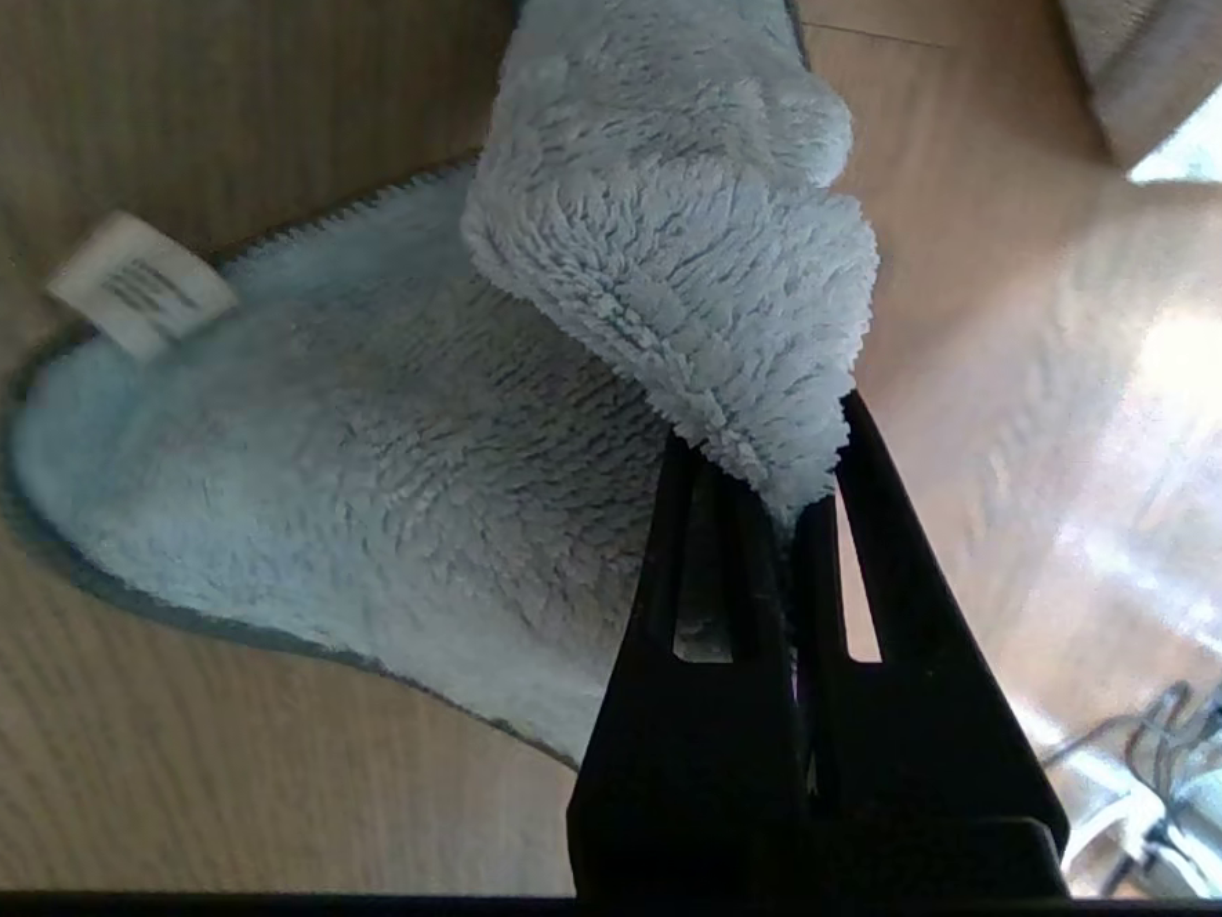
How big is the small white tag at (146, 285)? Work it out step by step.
True size: about 2.4 cm
Endpoints: (108, 338), (178, 243)
Size in pixels = sqrt((178 - 108)^2 + (338 - 243)^2) = 118 px
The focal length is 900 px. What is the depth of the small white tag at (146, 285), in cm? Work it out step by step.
Depth = focal length * true size / size in pixels = 900 * 2.4 / 118 = 18.3 cm
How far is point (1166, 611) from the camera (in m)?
0.787
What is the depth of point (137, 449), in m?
0.183
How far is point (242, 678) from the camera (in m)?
0.243
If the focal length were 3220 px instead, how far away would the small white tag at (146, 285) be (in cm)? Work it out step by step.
Depth = focal length * true size / size in pixels = 3220 * 2.4 / 118 = 65.5 cm
